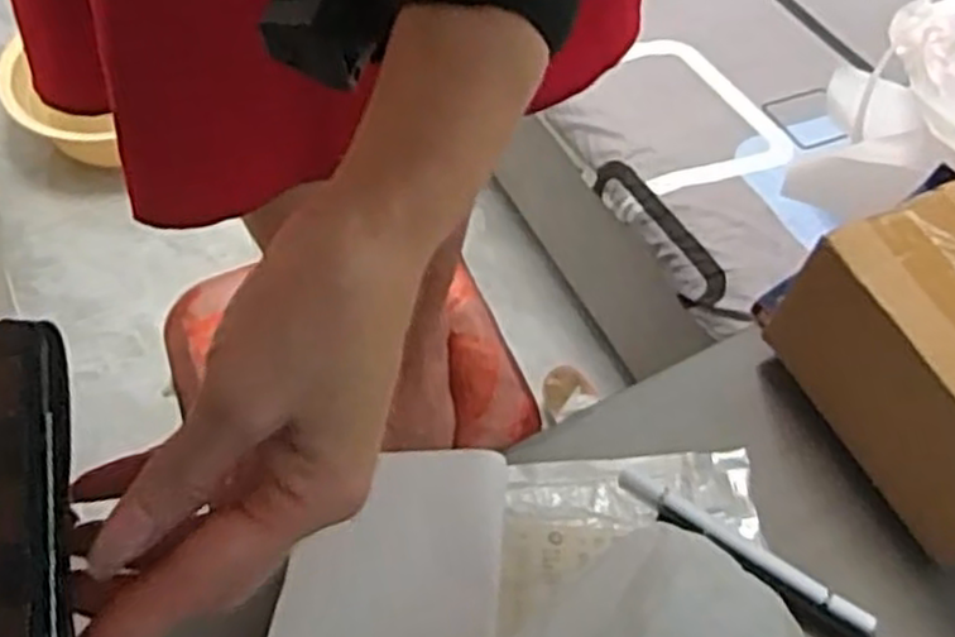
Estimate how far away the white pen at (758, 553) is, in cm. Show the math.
Edges: (619, 473), (877, 631)
Actual span across the line of sight ≈ 15.4 cm
Span in the image = √((877 - 619)² + (631 - 473)²) = 303 px
Focal length ≈ 930 px
Depth = focal length · actual span / span in the image = 930 · 15.4 / 303 = 47.3 cm
